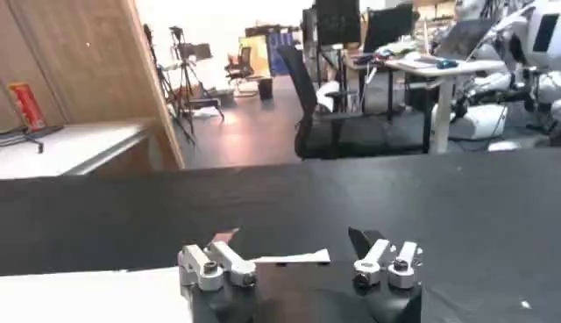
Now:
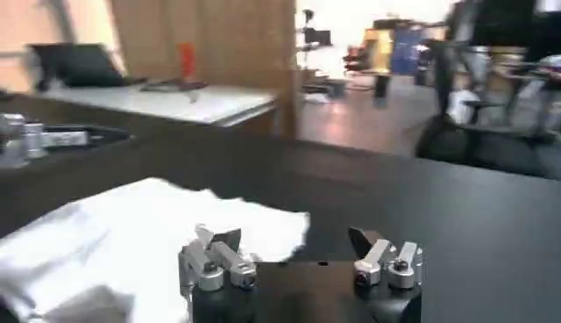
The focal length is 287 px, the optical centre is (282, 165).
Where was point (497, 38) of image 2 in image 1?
[338, 36]
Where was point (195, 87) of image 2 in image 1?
[47, 132]
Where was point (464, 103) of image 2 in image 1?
[327, 95]
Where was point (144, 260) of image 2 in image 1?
out of view
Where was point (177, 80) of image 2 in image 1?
[20, 128]
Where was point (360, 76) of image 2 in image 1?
[245, 83]
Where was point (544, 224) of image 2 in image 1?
[347, 203]
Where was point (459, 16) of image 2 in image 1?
[310, 20]
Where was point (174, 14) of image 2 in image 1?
out of view
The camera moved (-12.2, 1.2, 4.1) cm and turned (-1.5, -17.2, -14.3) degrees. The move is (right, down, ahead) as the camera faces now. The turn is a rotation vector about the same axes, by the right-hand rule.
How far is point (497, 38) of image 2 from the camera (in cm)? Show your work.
Same point in image 1: (338, 36)
Lens distortion: small
With the camera's turn undone = (338, 36) rotated by (1.5, 17.2, 14.3) degrees = (474, 41)
Parallax in x = 474 - 497 = -23 px
Pixels from centre = 474 - 282 = 192 px
Depth = (focal length * move right - pixels from centre * move ahead) / parallax = (287 * (-12.2) - 192 * 4.1) / (-23) = (-3501.4 - 787.2) / (-23) = -4288.6 / (-23) = 186.5 cm
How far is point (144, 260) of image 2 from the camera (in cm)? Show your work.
Same point in image 1: out of view, so can't triangulate
Estimated depth ≈ 27.3 cm
